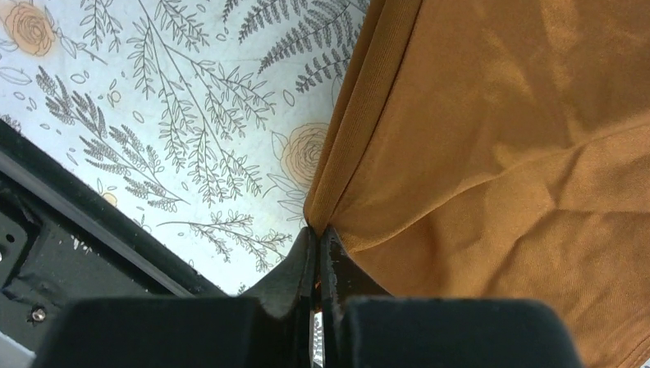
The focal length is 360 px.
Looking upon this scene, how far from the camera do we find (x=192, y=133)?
203 mm

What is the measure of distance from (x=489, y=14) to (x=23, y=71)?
25.3 cm

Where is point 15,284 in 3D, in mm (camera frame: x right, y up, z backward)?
(-226, -74, -252)

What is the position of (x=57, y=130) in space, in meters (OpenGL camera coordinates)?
(-0.163, 0.033, -0.213)

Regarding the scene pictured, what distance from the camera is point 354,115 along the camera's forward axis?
0.16m

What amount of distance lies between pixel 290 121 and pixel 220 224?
80 millimetres

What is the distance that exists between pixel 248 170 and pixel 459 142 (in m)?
0.12

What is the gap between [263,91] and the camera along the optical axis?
190 millimetres

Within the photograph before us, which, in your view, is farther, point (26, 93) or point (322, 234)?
point (26, 93)

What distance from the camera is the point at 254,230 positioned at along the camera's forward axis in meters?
0.22

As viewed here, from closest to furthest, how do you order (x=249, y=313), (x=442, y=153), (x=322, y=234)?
1. (x=249, y=313)
2. (x=322, y=234)
3. (x=442, y=153)

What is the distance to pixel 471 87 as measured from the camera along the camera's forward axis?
17.2 centimetres

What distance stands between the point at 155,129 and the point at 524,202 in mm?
209

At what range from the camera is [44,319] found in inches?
10.08

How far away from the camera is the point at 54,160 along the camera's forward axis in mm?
221

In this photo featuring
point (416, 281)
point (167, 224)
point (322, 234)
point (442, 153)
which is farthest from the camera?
point (167, 224)

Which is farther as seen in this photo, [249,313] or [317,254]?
[317,254]

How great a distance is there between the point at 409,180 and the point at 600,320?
0.463 ft

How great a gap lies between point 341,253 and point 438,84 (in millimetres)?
105

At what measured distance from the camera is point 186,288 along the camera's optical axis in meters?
0.24

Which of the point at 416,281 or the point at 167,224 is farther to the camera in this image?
the point at 167,224

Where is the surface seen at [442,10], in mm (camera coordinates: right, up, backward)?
(53, 79, -162)

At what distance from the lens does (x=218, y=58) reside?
188 mm
